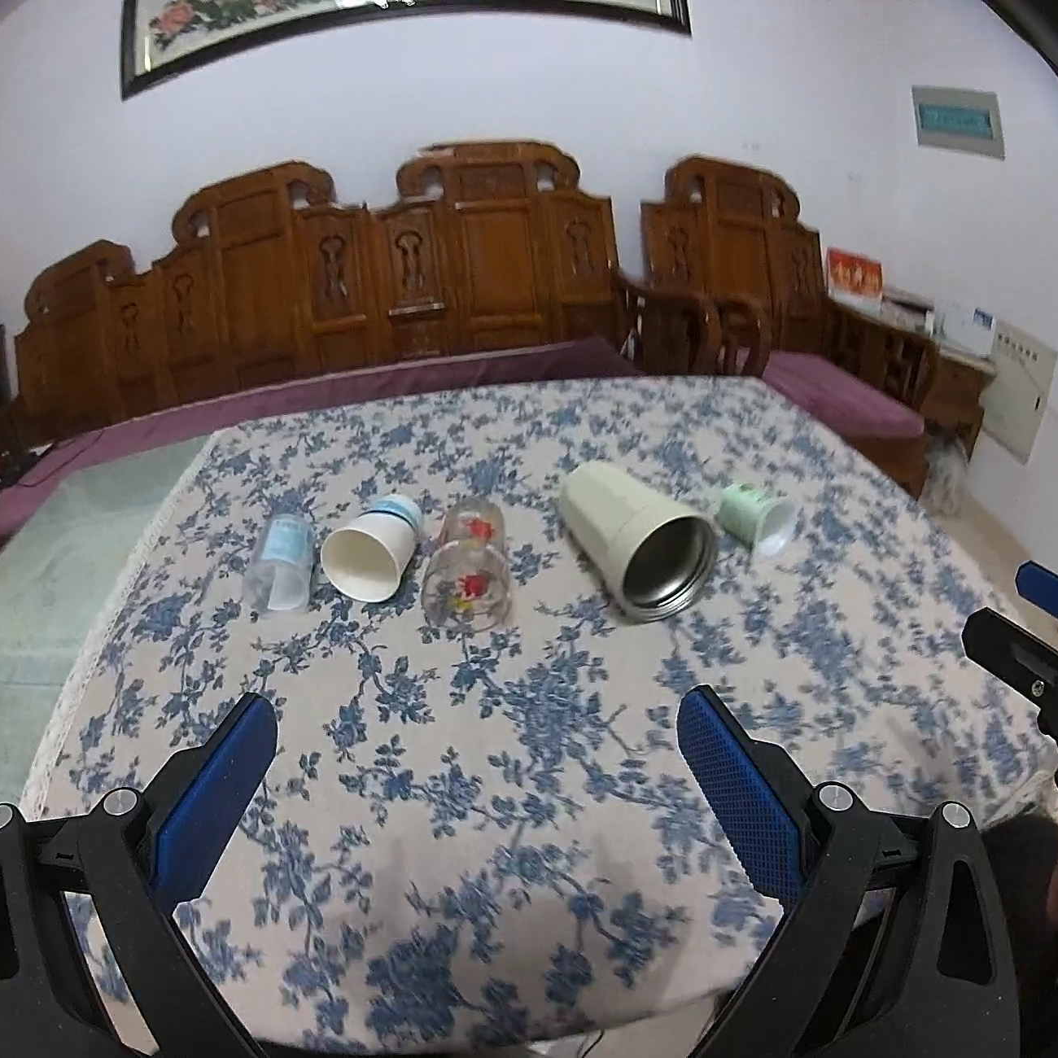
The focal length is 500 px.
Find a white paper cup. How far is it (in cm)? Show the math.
Pixel: (364, 556)
Edges: (347, 595), (392, 495)
Apparent size = √((392 − 347)² + (595 − 495)²) = 110 px
Physical size ≈ 9.6 cm
Depth = focal length × physical size ÷ apparent size = 500 × 9.6 ÷ 110 = 43.6 cm
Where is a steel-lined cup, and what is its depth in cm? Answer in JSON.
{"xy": [626, 519], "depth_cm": 35.0}
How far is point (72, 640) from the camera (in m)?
0.390
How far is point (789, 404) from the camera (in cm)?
72.1
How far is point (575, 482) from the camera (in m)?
0.425
